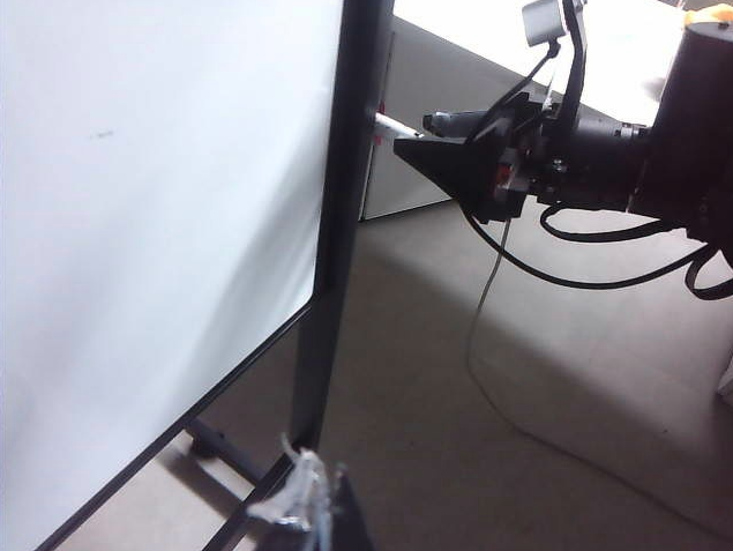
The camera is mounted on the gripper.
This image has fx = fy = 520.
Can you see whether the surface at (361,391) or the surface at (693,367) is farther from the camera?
The surface at (693,367)
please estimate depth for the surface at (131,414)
344 millimeters
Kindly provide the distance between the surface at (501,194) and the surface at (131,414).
278 millimeters
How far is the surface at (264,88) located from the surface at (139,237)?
107 millimeters
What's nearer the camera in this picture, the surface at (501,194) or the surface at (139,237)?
The surface at (139,237)
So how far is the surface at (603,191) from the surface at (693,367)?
1341 millimeters
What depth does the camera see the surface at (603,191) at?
333 millimeters
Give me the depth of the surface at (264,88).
296 millimeters
